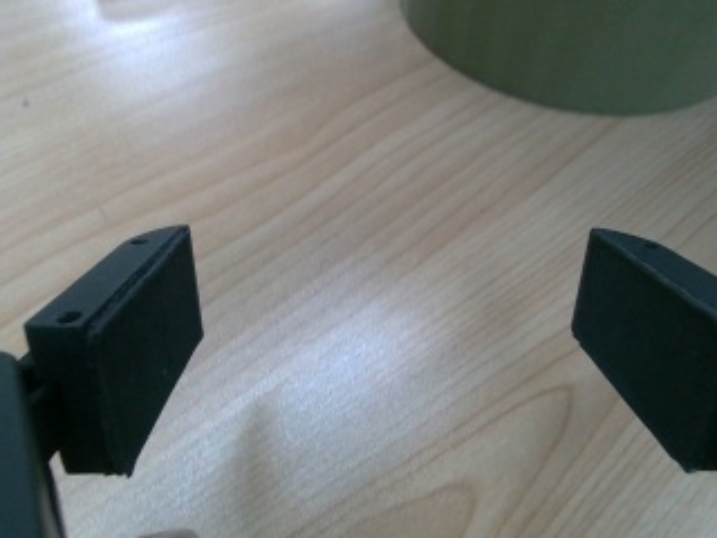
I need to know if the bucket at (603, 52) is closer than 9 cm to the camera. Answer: no
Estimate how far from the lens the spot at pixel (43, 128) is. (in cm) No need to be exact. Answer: Roughly 19 cm.
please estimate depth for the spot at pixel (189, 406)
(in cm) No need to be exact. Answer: About 13 cm from the camera.
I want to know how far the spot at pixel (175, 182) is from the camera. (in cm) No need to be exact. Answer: Somewhere near 17 cm.
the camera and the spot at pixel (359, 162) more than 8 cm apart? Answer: yes
